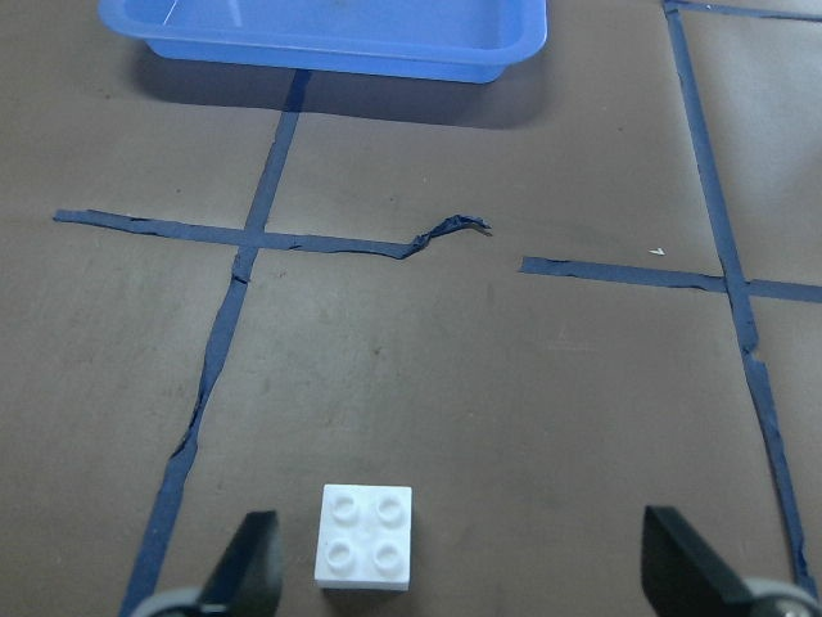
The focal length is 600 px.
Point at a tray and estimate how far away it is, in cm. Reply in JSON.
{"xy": [298, 25], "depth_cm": 39.2}
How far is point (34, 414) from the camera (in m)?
0.247
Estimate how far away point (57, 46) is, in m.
0.377
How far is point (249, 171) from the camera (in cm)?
32.3
